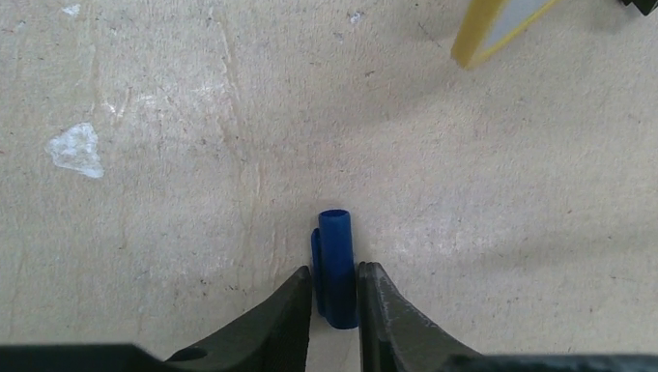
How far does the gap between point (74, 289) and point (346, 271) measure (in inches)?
3.67

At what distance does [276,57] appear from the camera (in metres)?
0.135

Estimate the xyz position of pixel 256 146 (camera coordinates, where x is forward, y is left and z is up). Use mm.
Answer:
(140, 24, 13)

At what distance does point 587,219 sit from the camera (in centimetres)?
15.2

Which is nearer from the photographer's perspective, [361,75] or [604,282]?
[361,75]

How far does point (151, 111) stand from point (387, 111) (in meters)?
0.076

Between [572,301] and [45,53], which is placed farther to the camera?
[572,301]

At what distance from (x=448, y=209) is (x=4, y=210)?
5.82 inches

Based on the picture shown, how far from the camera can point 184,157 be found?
140 mm

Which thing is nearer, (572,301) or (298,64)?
(298,64)

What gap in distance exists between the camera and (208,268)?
0.486 ft

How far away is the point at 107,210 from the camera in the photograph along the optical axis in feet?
0.467

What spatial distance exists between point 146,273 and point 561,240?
0.505 ft

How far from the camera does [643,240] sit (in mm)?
155

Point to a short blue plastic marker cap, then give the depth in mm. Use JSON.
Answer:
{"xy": [335, 256], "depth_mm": 142}

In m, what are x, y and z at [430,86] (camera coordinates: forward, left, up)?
(0.139, -0.034, 0.034)

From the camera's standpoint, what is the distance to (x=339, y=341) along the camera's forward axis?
157 millimetres

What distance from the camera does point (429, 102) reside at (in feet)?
0.460
